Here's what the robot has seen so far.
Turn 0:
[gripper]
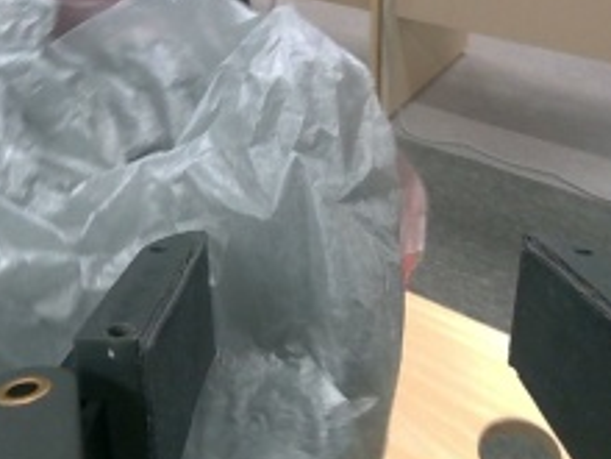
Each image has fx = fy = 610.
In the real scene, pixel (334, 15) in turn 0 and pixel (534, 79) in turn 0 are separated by 82.9 cm, point to point.
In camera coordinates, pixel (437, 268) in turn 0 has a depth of 135.3 cm.
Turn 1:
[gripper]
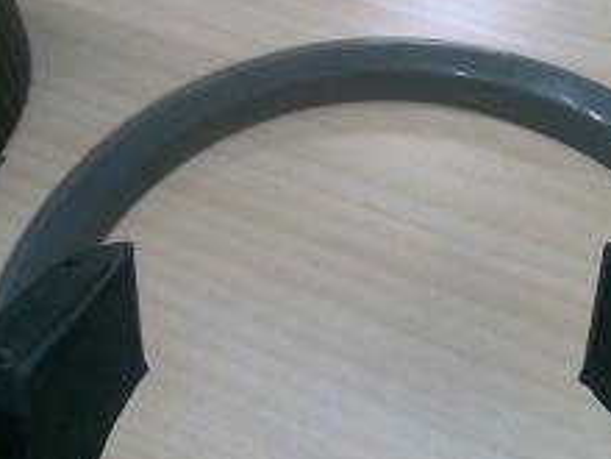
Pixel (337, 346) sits 18.7 cm from the camera.
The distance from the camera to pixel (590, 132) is 22.6 cm.
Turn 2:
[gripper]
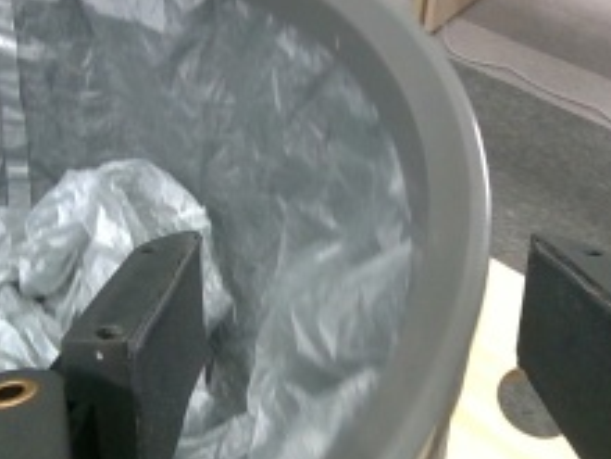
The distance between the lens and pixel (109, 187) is 21.5 cm.
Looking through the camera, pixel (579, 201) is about 134.0 cm away.
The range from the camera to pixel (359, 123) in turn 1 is 23.8 cm.
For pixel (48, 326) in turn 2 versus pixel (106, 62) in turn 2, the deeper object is pixel (106, 62) in turn 2.
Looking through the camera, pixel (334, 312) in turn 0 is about 12.4 cm away.
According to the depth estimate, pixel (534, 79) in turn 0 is 199.3 cm from the camera.
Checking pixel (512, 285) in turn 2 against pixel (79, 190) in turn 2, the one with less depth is pixel (79, 190) in turn 2.
